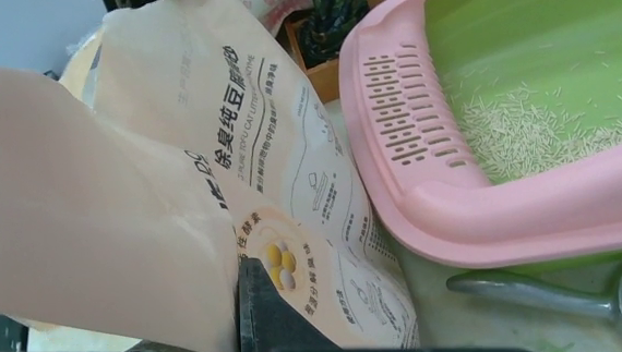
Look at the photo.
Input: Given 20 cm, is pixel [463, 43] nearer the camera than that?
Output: No.
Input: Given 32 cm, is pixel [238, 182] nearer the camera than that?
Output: Yes.
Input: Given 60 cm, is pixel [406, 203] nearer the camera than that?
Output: Yes.
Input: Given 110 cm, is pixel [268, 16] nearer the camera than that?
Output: Yes.
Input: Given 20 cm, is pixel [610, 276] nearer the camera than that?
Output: No.
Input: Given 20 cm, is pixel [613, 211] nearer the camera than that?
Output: No.
